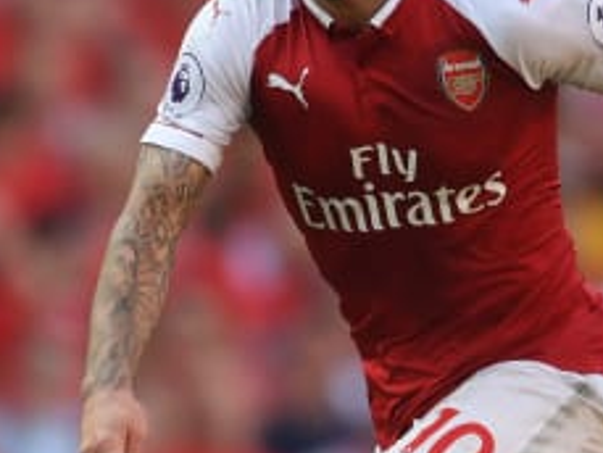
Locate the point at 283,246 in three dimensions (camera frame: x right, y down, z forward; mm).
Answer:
(-82, 88, 28594)

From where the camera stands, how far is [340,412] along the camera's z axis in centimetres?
2622

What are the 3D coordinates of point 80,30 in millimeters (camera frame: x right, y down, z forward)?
(-1009, -895, 29324)

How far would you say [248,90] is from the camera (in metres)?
14.5

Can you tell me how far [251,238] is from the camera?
2848 cm

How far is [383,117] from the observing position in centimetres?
1431

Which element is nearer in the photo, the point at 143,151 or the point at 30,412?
the point at 143,151

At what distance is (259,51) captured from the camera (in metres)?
14.5

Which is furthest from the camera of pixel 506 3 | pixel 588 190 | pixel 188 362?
pixel 588 190

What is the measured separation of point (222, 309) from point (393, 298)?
39.7 feet

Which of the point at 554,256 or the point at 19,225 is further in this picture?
the point at 19,225

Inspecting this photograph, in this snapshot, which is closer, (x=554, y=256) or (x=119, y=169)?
(x=554, y=256)

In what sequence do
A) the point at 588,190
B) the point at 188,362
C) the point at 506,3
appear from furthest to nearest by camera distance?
the point at 588,190 → the point at 188,362 → the point at 506,3

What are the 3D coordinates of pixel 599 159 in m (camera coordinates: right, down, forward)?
(1.40, -0.32, 30.28)

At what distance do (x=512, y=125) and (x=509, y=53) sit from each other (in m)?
0.27

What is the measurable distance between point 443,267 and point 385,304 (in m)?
0.26

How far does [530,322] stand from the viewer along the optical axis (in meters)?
14.8

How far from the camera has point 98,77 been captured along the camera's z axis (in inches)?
1151

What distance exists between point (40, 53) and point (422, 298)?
14296 millimetres

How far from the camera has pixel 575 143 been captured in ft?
100

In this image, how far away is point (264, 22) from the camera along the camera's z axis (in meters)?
14.5

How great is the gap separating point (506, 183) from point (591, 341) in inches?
21.4

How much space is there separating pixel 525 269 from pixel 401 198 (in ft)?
1.59
